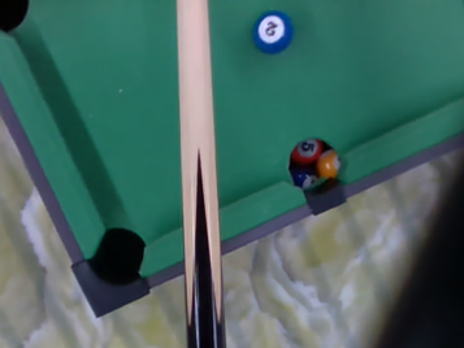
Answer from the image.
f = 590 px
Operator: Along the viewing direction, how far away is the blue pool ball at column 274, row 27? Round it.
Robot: Its depth is about 14 inches.
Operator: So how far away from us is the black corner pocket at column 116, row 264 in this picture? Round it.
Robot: It's 15 inches away.
